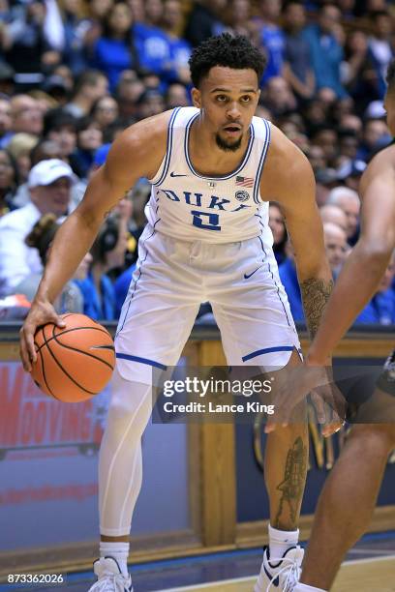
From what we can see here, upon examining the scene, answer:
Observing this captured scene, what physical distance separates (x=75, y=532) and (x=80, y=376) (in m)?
2.96

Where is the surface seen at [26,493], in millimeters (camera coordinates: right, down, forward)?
(-919, 1064, 10391)

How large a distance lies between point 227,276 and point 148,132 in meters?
0.80

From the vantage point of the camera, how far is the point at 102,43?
2147cm

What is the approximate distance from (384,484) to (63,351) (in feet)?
19.8

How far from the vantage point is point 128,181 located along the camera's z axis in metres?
8.43

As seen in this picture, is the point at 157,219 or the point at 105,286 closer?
the point at 157,219

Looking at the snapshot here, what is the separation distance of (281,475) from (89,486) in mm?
2363

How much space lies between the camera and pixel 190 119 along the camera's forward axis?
848cm

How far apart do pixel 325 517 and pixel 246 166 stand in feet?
7.82

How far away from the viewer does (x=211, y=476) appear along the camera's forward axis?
1175 centimetres

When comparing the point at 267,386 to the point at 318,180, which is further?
the point at 318,180

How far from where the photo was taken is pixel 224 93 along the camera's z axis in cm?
812

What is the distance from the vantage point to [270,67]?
2484 cm

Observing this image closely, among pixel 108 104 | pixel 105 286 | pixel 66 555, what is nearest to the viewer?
pixel 66 555

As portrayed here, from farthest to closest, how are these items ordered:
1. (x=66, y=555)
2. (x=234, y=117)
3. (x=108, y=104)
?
(x=108, y=104)
(x=66, y=555)
(x=234, y=117)

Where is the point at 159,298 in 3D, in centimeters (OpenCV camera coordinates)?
(-17, 1, 873)

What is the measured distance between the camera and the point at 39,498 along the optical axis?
10453mm

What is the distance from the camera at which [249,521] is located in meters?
12.1

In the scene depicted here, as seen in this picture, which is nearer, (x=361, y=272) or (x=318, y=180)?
(x=361, y=272)

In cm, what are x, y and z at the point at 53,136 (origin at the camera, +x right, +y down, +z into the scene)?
(-116, -128, 1555)

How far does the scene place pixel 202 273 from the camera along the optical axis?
8766mm

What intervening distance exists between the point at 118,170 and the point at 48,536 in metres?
2.84
